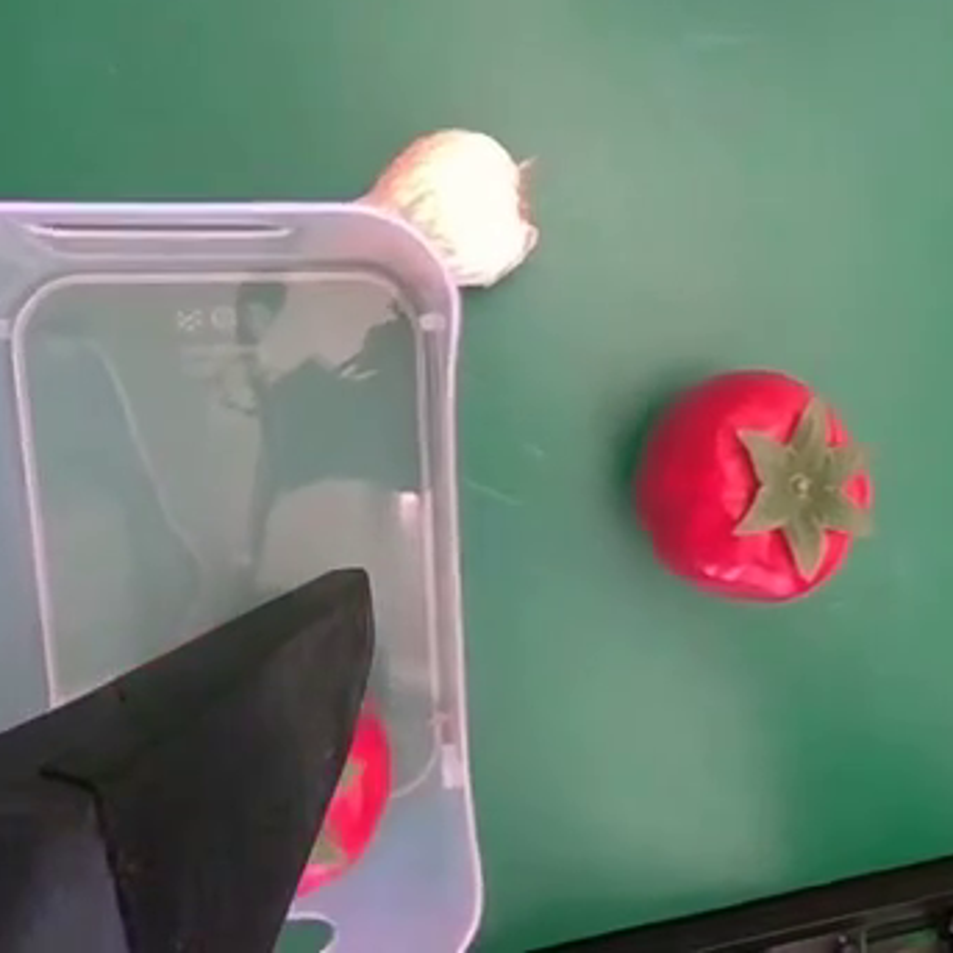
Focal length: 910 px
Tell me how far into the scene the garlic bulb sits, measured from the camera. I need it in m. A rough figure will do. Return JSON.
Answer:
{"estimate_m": 0.25}
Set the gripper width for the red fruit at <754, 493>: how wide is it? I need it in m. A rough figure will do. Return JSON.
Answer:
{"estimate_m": 0.07}
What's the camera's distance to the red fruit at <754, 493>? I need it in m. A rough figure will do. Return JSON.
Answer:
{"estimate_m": 0.25}
